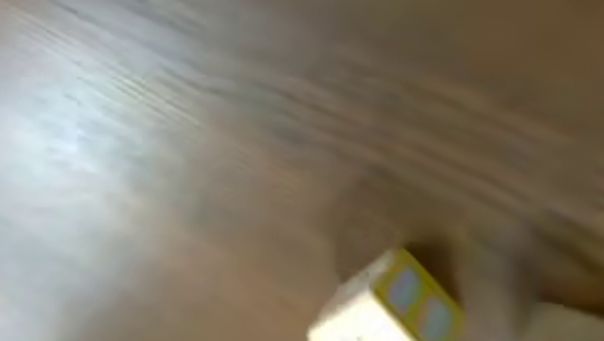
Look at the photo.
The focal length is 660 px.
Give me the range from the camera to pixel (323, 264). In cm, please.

Approximately 22.2 cm

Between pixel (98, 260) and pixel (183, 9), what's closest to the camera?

Pixel (183, 9)

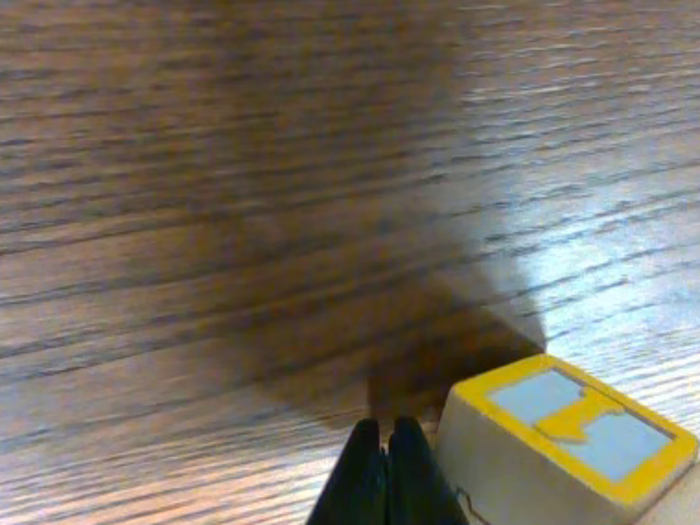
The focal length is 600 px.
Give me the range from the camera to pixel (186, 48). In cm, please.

Approximately 7.3 cm

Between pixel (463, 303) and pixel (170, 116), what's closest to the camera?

Pixel (170, 116)

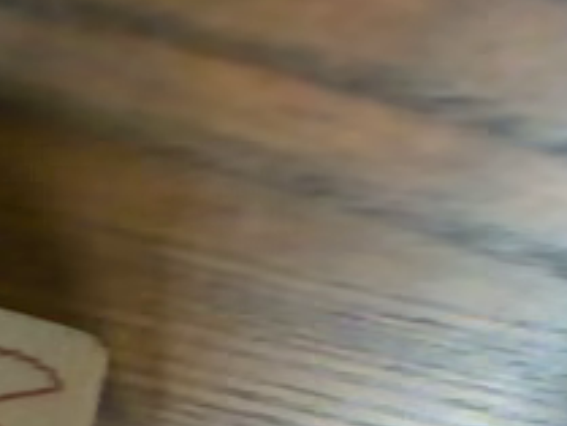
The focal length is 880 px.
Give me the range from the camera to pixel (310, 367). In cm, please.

Approximately 8.7 cm

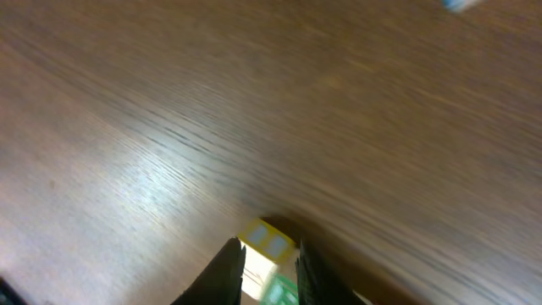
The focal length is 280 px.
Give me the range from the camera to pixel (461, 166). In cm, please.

Approximately 13.5 cm

